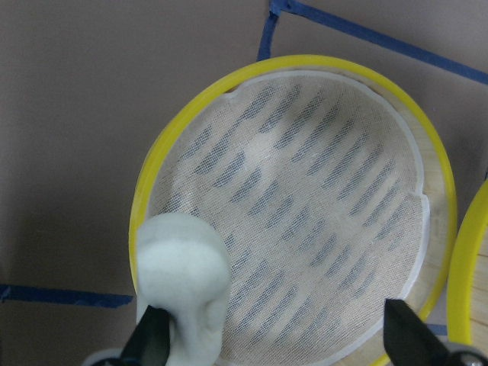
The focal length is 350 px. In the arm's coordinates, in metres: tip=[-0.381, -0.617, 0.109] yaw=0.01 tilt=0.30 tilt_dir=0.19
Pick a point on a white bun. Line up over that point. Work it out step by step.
White bun: pixel (183, 281)
Where the gripper would land: (228, 260)
Error right in the image ≈ -0.039 m
Error up in the image ≈ 0.016 m, after correcting for the viewing angle (in raw pixels, the point is below the landing spot)
Image right, in the arm's axes = (cos(yaw), sin(yaw)) = (cos(0.01), sin(0.01)) = (1.000, 0.010)
Image up, in the arm's axes = (-sin(yaw), cos(yaw)) = (-0.010, 1.000)
Move = error right * image right + error up * image up = -0.039 * (1.000, 0.010) + 0.016 * (-0.010, 1.000) = (-0.039, 0.016) m
Goal = tip + move = (-0.381, -0.617) + (-0.039, 0.016) = (-0.420, -0.601) m
Length of the move = sqrt((-0.039)^2 + 0.016^2) = 0.042 m
Lined up before moving (within 0.02 m)? 0.042 >= 0.02, so no
